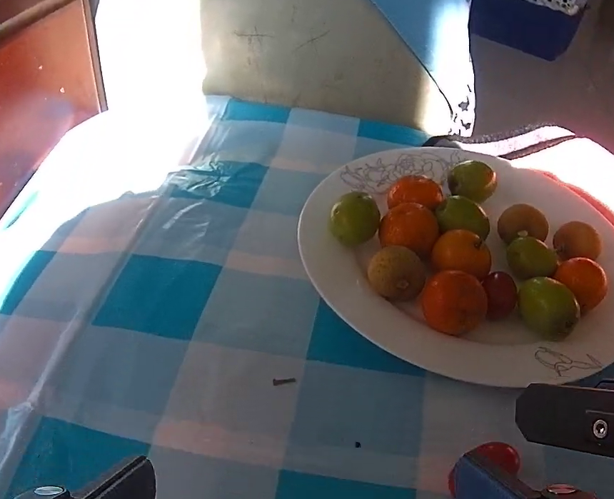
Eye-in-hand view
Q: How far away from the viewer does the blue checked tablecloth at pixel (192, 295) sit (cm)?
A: Around 27.3 centimeters.
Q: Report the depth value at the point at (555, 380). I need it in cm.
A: Its depth is about 21.7 centimeters.
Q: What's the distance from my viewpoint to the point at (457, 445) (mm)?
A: The camera is 208 millimeters from the point at (457, 445).
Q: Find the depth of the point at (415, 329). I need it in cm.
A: Somewhere near 24.5 centimeters.
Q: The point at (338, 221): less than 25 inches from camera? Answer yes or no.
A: Yes.
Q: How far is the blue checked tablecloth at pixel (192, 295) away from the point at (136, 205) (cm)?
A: Somewhere around 9.8 centimeters.
